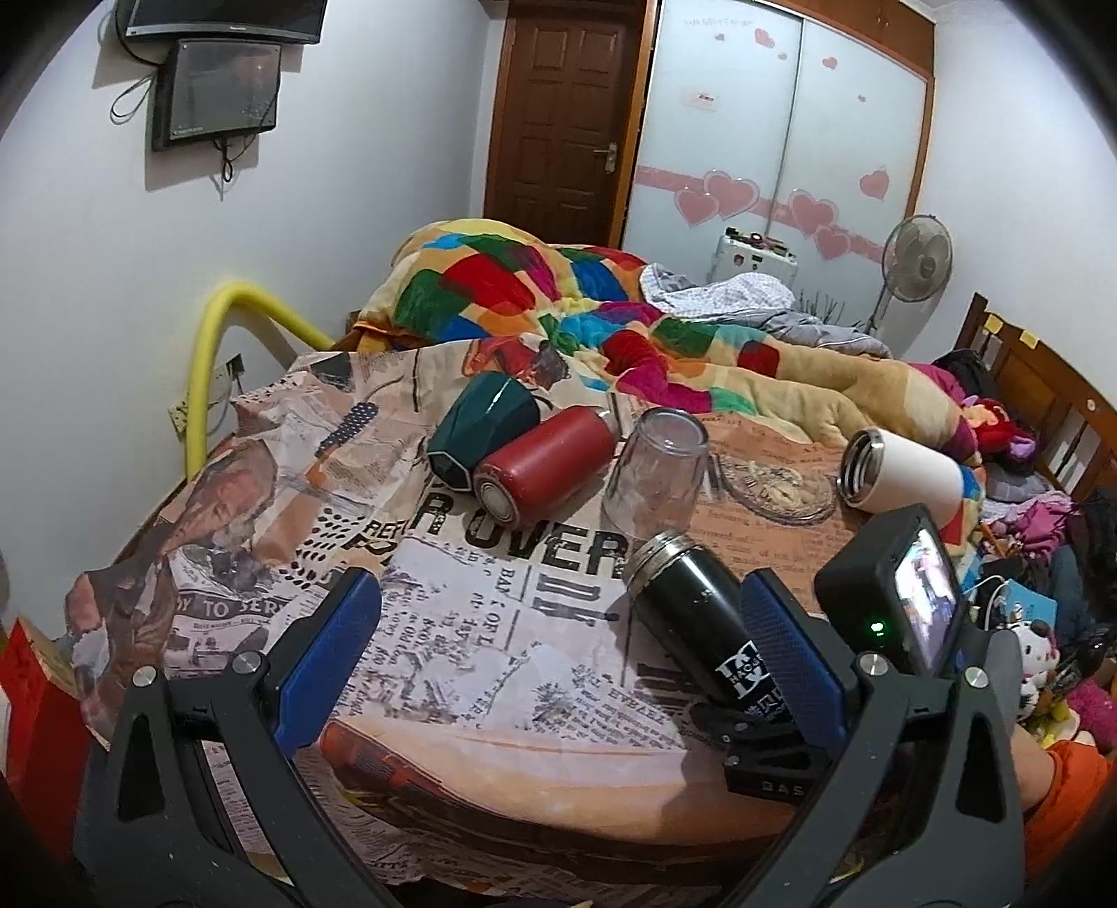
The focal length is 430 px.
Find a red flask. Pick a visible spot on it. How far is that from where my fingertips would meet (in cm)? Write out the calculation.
Where the fingertips would meet: pixel (558, 562), depth ≈ 13.1 cm
Red flask: pixel (545, 464), depth ≈ 30.9 cm
Forward = object depth − fingertip depth = 30.9 − 13.1 = 17.8 cm
Right of the fingertips ≈ -1.0 cm
Down from the fingertips ≈ -2.5 cm
Total distance = √(forward² + right² + down²) = √(17.8² + (-1.0)² + (-2.5)²) = 18.0 cm
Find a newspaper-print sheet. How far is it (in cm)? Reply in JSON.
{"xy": [447, 628], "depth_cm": 25.4}
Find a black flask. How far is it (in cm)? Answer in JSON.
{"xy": [698, 615], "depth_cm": 21.3}
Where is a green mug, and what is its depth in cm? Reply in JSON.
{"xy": [482, 426], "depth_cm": 32.4}
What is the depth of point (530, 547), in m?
0.313
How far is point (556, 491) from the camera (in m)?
0.313
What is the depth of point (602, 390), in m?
0.634
